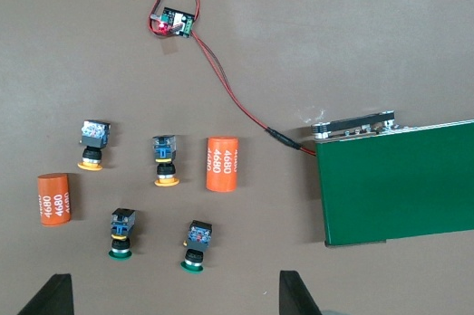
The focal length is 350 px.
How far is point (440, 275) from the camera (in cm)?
56.0
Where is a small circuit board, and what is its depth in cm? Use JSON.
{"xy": [176, 21], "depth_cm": 52.9}
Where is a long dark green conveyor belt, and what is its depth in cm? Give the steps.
Pixel: (406, 185)
Edges: (399, 126), (413, 237)
Apparent size = √((413 - 399)² + (237 - 126)²) = 112 px
Actual size ≈ 15.5 cm
Distance from the camera = focal length · actual size / apparent size = 350 · 15.5 / 112 = 48.4 cm
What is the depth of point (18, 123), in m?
0.584
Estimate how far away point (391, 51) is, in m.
0.519
